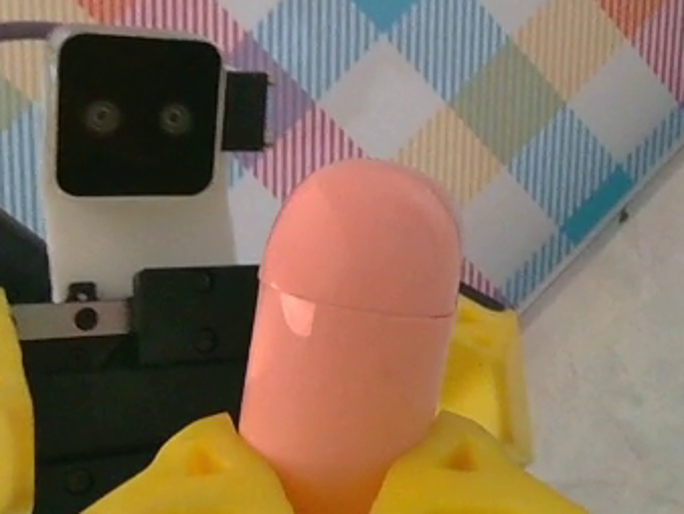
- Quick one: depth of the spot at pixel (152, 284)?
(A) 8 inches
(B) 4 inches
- A
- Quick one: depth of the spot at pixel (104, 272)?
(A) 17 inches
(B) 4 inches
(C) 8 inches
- C
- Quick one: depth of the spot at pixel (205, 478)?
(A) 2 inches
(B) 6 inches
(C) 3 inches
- C
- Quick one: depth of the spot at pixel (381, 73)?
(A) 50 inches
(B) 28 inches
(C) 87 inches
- B
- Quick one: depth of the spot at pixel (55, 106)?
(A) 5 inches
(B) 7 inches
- B
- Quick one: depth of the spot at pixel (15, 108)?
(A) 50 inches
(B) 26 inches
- B
